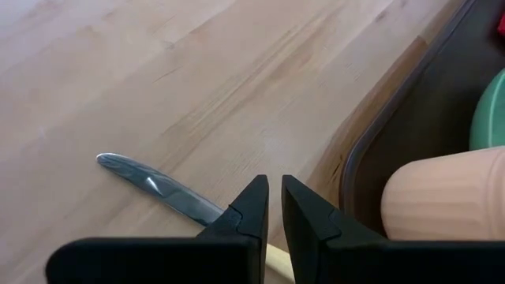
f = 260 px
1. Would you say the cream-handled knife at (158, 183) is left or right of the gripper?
Left.
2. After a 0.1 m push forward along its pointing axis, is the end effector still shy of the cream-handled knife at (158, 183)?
No.
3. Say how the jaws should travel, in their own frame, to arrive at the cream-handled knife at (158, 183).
Left: 0.072 m; down: 0.024 m; forward: 0.049 m.
